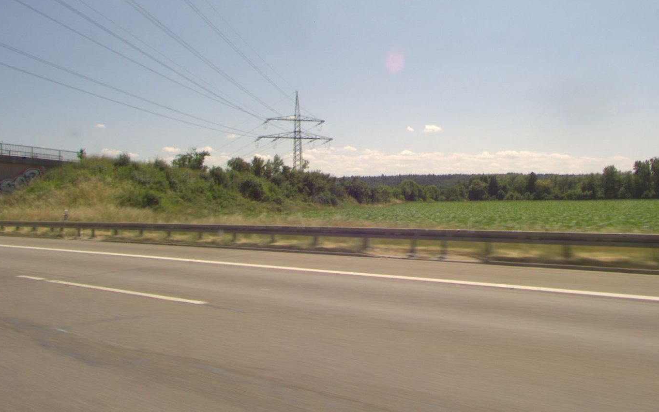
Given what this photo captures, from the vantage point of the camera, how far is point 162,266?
12.7 meters

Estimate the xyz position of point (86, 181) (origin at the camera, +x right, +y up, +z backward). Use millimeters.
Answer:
(-21061, 2106, -43270)

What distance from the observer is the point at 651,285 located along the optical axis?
338 inches

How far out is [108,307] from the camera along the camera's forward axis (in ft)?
24.8

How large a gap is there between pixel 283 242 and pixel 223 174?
46.1 metres

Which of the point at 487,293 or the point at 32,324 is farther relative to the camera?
the point at 487,293

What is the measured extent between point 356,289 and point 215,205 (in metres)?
43.0

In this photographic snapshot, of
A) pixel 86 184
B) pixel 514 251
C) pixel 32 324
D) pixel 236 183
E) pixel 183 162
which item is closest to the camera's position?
pixel 32 324

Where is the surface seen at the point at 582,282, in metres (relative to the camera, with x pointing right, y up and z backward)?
(5.01, -1.45, -9.03)

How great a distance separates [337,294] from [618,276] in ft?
20.4

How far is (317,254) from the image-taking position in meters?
15.3

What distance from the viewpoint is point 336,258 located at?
14.2 metres

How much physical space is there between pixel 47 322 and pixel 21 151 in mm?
51651

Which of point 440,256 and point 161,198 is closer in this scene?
point 440,256

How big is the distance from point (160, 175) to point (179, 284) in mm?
41286

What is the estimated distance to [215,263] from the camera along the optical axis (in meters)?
13.1

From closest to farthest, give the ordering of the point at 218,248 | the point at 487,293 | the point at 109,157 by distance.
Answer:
the point at 487,293 → the point at 218,248 → the point at 109,157

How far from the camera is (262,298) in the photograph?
805cm

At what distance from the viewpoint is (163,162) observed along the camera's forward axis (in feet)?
179

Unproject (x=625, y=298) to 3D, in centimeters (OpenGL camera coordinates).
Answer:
(482, -145, -739)

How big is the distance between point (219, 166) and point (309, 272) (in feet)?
177

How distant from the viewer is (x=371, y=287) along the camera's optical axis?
888 centimetres

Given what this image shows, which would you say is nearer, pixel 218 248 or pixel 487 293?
pixel 487 293
